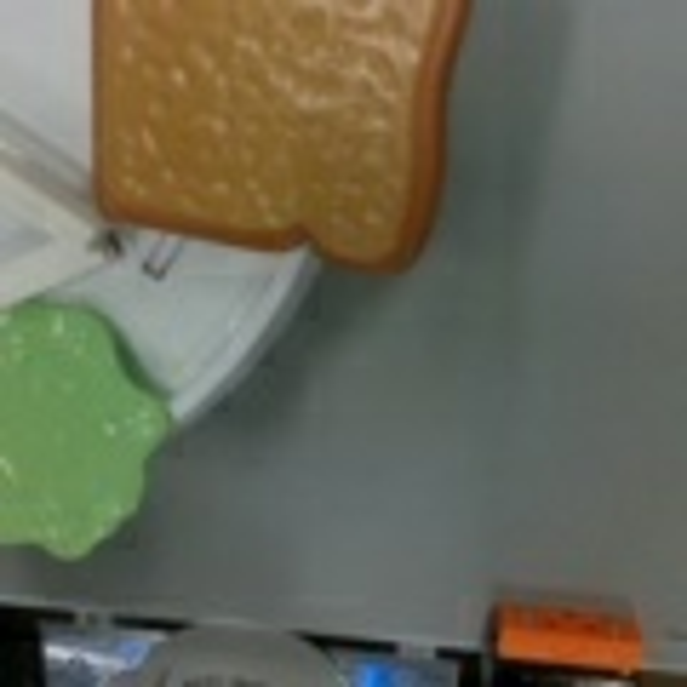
What's the camera depth reading for the bread slice at <271, 123>? (in millimeters) Reply in plain English.
Answer:
Somewhere near 192 mm.
From this vantage point, how far off is the tabletop at <500, 403>? (in millimeters) Reply in plain English.
Answer:
The tabletop at <500, 403> sits about 327 mm away.
How far apart are the orange block at <563, 638> and the tabletop at <500, 403> in real space, point to point? (in millimeters) Reply in plain English.
Answer:
Roughly 103 mm in a straight line.
Is the orange block at <563, 638> less than 200 mm away from where the picture was taken? Answer yes or no.
Answer:
No.
The spot at <661, 65> and the spot at <603, 644>: which of them is farther from the lens? Reply in plain English.
Answer:
The spot at <603, 644> is deeper.
depth of the spot at <352, 237>
(in millimeters) Reply in plain English.
Answer:
Its depth is about 197 mm.
From this vantage point, how far off is the spot at <42, 449>? (in millimeters) Reply in plain English.
Answer:
Depth: 243 mm.
